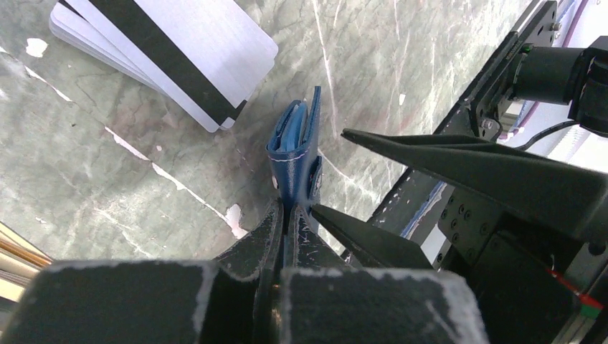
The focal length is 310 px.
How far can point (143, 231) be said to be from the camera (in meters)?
0.168

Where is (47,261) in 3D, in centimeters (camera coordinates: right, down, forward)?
(-11.9, 4.1, 14.2)

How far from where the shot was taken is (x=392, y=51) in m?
0.244

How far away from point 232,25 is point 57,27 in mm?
71

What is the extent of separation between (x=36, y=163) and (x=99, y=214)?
1.38 inches

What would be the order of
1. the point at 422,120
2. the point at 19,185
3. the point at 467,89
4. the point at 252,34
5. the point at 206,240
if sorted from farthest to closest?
the point at 467,89 > the point at 422,120 > the point at 206,240 > the point at 252,34 > the point at 19,185

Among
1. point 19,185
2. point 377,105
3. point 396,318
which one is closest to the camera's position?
point 396,318

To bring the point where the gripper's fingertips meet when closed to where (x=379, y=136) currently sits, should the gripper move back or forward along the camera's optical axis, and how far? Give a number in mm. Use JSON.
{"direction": "forward", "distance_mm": 23}

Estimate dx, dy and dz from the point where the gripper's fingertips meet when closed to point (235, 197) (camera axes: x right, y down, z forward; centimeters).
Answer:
(-3.7, -0.2, 4.8)

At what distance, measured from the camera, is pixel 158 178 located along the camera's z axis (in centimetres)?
16.3

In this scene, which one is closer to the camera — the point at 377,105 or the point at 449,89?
the point at 377,105

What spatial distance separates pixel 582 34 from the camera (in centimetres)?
51.8

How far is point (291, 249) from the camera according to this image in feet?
0.291

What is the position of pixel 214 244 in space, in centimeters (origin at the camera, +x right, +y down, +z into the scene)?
(-5.7, 4.5, 19.9)

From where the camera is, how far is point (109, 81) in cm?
13.5

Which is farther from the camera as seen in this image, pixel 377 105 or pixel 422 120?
pixel 422 120

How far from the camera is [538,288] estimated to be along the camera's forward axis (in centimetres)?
11.5

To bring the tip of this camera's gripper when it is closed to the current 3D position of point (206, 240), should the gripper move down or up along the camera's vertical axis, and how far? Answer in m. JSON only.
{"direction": "down", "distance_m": 0.025}

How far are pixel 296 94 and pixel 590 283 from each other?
166 millimetres

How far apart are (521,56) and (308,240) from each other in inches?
15.75

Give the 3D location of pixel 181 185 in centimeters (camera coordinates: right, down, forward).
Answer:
(-6.8, 0.7, 17.2)

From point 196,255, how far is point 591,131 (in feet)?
1.337

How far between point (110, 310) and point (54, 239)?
5.84 inches

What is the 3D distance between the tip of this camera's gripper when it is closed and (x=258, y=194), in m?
0.064

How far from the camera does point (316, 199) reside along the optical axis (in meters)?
0.185

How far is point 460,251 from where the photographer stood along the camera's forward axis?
0.544ft
